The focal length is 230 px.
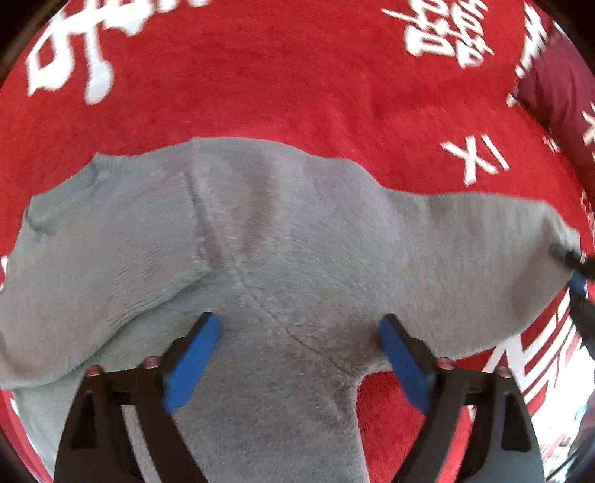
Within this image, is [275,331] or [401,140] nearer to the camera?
[275,331]

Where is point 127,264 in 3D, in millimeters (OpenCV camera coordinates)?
(-110, 8, 117)

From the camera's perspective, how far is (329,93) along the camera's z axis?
0.171m

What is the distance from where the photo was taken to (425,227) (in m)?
0.155

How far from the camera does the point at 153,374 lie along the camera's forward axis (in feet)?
0.213

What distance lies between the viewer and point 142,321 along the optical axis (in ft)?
0.372

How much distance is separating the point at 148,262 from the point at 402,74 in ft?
0.941

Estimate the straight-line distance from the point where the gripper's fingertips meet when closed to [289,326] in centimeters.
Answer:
1.1

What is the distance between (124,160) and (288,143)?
14.0 centimetres

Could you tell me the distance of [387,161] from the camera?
0.172 metres

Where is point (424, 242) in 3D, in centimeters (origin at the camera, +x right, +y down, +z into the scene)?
(9.3, -0.8, 15.2)

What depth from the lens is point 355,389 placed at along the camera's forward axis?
10.9cm

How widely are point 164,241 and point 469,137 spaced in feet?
1.012

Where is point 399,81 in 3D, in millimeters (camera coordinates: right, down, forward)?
(106, -182, 175)

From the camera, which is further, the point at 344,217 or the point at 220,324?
the point at 344,217

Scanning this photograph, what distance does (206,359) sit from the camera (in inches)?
3.99

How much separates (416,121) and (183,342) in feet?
0.881

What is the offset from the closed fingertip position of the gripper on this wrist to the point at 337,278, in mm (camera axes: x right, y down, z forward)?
(23, -19, 2)

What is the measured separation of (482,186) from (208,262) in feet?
0.801

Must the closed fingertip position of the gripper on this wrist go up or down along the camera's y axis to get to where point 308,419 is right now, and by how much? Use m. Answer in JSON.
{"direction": "down", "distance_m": 0.060}

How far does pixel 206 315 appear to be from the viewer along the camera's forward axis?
11.2cm

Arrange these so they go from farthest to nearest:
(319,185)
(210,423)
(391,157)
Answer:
(391,157) > (319,185) > (210,423)

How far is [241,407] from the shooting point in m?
0.106

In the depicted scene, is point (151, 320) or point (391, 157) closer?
point (151, 320)

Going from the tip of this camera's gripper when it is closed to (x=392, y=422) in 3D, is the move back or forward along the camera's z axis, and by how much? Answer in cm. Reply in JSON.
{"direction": "back", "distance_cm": 3.0}

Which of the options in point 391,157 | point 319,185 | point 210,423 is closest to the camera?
point 210,423

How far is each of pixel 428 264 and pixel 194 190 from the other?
0.555ft
